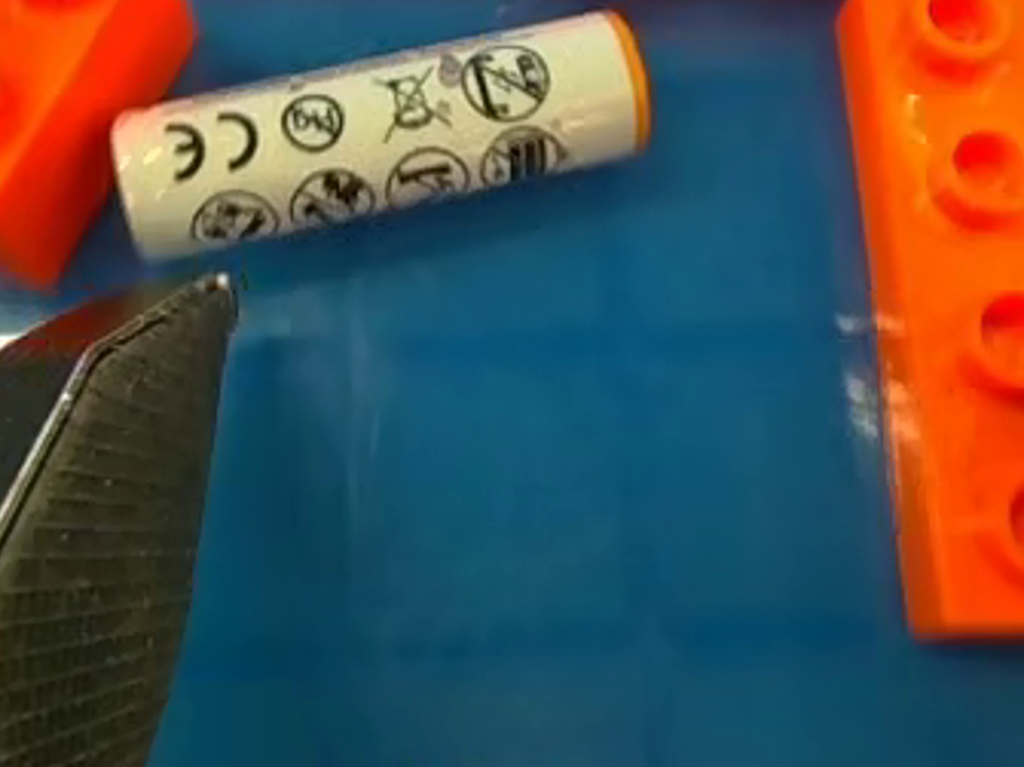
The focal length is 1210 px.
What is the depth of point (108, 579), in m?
0.072
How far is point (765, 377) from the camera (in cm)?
11.2
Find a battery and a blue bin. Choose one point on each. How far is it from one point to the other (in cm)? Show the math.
Battery: pixel (469, 117), depth ≈ 10.9 cm
Blue bin: pixel (551, 524), depth ≈ 10.7 cm
Gap across the image ≈ 3.7 cm
Depth gap = 10.9 - 10.7 = 0.2 cm
Total distance = √(gap across the image² + depth gap²) = √(3.7² + 0.2²) = 3.7 cm
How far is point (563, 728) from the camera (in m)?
0.100
